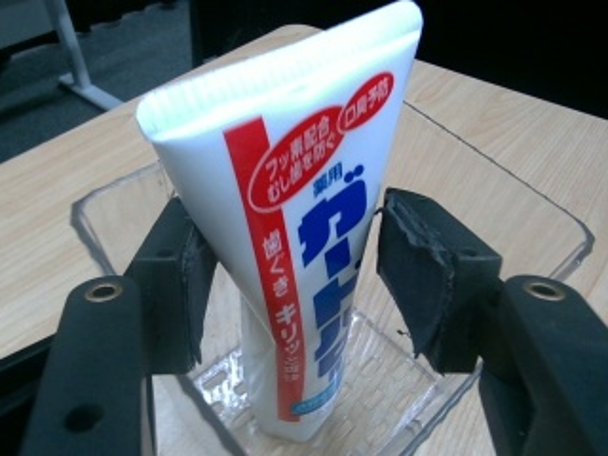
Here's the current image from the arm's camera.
Can you tell me whether the spot at (19, 196) or the spot at (561, 259) is closer to the camera?
the spot at (561, 259)
Can you tell me whether the spot at (574, 206) or the spot at (35, 304) is closer to the camera?
the spot at (35, 304)
Can you tell me whether the spot at (82, 261) or the spot at (92, 221) is closer to the camera?
the spot at (92, 221)
